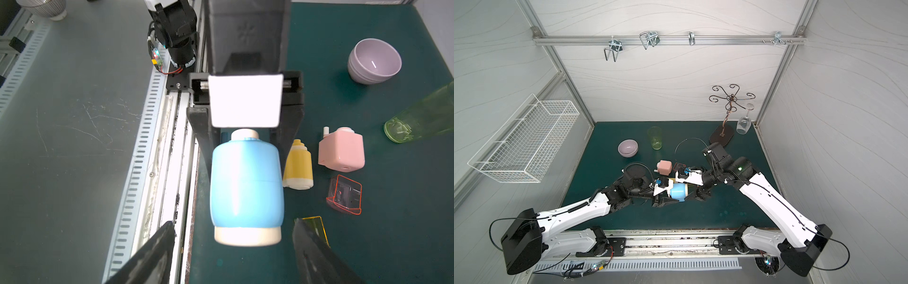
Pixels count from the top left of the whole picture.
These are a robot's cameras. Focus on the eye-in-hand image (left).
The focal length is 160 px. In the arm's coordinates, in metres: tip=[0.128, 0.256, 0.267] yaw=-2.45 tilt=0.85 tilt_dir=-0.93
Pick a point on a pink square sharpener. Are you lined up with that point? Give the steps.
Pink square sharpener: pixel (341, 149)
Going straight down, the gripper lands at: (231, 228)
Offset right in the picture ≈ 0.218 m
Offset up in the picture ≈ 0.111 m
Picture right, in the arm's axes = (cos(yaw), sin(yaw)) = (cos(-2.45), sin(-2.45)) = (-0.770, -0.638)
Picture up, in the arm's axes = (-sin(yaw), cos(yaw)) = (0.638, -0.770)
Move = offset right · picture right + offset up · picture up = 0.218 · (-0.770, -0.638) + 0.111 · (0.638, -0.770) = (-0.097, -0.225) m
Goal = tip + move = (0.128, 0.256) + (-0.097, -0.225) = (0.031, 0.031) m
Length of the move = √((-0.097)² + (-0.225)²) = 0.245 m
Lined up (within 0.02 m)? 0.245 ≥ 0.02, so no
